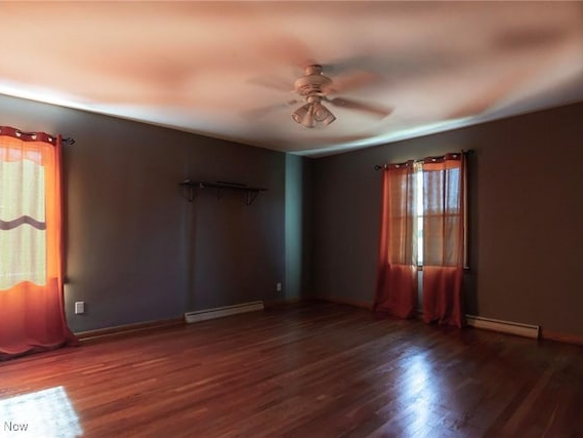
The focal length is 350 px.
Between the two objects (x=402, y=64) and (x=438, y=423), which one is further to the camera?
(x=402, y=64)

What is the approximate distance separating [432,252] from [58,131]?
4477 mm

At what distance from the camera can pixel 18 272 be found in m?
3.32

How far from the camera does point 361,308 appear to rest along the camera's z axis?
5269 mm

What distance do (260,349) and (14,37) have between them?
122 inches

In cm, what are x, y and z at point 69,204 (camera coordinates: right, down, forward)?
(-231, -15, 366)

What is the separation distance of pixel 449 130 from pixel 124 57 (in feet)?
12.2

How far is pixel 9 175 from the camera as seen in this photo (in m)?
3.29

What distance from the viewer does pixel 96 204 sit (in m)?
3.83

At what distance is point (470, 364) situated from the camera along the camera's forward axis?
9.74 ft

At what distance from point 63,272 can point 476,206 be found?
463 centimetres

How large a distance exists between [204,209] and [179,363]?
2.18 meters

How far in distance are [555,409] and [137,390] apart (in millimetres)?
2812

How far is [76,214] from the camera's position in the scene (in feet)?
12.2

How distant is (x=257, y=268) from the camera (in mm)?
5237

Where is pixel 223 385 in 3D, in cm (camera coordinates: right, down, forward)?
(-50, 123, 258)

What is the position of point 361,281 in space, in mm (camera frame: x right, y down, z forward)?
(1093, 979, 5413)

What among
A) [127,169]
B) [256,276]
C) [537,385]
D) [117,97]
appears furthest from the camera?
[256,276]

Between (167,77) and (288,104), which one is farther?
(288,104)

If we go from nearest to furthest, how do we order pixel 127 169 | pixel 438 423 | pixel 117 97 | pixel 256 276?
pixel 438 423
pixel 117 97
pixel 127 169
pixel 256 276

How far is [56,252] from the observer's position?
11.5 ft

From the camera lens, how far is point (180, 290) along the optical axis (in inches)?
176

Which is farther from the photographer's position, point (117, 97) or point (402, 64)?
point (117, 97)
